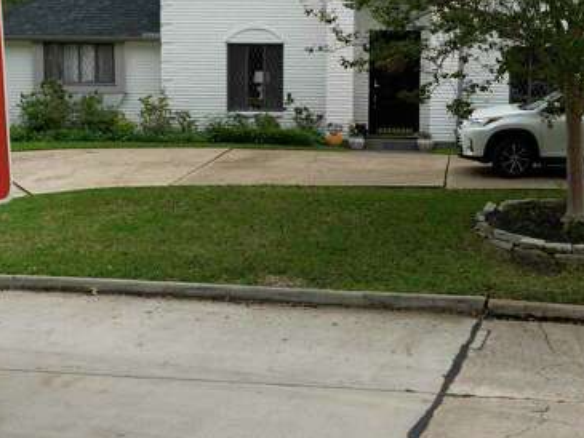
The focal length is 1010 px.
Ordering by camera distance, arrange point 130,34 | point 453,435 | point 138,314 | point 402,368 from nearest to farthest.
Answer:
point 453,435
point 402,368
point 138,314
point 130,34

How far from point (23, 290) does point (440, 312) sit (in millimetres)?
4585

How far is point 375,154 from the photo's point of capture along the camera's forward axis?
2202cm

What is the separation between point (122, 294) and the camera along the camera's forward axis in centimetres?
1112

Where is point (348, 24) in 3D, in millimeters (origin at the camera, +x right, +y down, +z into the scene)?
(1386, -4764, 24647)

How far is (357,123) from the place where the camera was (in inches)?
984

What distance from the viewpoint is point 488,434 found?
6.89 m

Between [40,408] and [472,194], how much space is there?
9459 mm

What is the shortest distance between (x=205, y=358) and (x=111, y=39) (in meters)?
18.7

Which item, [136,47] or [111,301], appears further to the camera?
[136,47]

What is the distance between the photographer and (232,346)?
916 cm

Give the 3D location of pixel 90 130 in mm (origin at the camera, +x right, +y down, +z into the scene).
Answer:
(-4922, -2192, 25278)

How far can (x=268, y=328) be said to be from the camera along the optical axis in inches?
384

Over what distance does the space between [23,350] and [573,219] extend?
681 centimetres

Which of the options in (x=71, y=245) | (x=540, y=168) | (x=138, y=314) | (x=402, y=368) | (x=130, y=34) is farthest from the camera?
(x=130, y=34)

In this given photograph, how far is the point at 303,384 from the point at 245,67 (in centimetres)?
1805

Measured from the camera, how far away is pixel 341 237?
12.8 m

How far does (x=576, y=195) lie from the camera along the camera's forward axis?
12.5m

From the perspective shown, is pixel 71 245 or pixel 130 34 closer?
pixel 71 245

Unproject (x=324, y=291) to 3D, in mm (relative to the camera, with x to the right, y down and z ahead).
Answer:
(345, 762, 10633)

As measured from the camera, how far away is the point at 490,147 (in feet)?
58.5

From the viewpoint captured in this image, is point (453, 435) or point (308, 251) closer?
point (453, 435)

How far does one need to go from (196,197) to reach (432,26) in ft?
17.8
